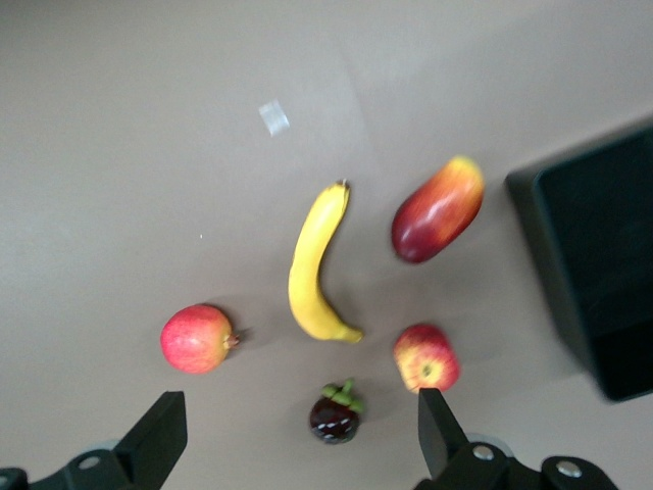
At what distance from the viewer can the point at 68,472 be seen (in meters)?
0.100

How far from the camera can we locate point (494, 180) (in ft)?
1.419

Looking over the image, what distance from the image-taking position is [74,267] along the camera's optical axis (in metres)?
0.491

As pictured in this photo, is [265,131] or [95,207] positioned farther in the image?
[95,207]

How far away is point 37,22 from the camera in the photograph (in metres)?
0.429

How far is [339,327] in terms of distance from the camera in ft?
1.513

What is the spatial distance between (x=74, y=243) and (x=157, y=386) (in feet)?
0.691

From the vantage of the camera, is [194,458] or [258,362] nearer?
[258,362]

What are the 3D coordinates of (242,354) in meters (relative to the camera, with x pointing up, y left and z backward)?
(-0.134, 0.111, -0.501)

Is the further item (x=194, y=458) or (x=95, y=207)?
(x=194, y=458)

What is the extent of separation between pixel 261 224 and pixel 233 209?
0.037 m

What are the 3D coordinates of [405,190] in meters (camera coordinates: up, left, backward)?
(0.066, -0.085, -0.442)

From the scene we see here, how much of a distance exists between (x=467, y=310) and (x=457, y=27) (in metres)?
0.309

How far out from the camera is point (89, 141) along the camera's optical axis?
0.454m

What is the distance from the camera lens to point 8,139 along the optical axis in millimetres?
460

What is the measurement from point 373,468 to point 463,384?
0.553ft

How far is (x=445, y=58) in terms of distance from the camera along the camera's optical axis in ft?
1.342

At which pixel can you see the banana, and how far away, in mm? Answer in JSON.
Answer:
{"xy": [306, 267], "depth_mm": 434}
